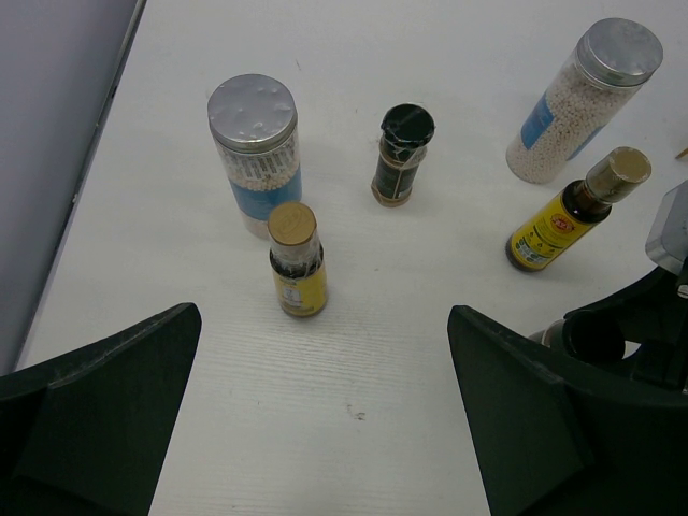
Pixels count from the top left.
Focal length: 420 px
> Quick check: how far is point (468, 119) from point (443, 434) (cm)? A rough figure will do.
Going straight from point (468, 119) to point (443, 434) covers 32 cm.
> Along the viewing direction, how far away is point (122, 415) (cm)? A rough figure will do.
Point (122, 415) sits 10 cm from the camera.
> Tell me the depth offset from point (224, 161) to point (468, 119). [cm] A rough figure will do.
The depth gap between point (224, 161) and the farther point (468, 119) is 16 cm.
> What distance is there between point (224, 161) and point (310, 183) (cm)? A rough figure will do.
The actual distance between point (224, 161) and point (310, 183) is close to 14 cm.
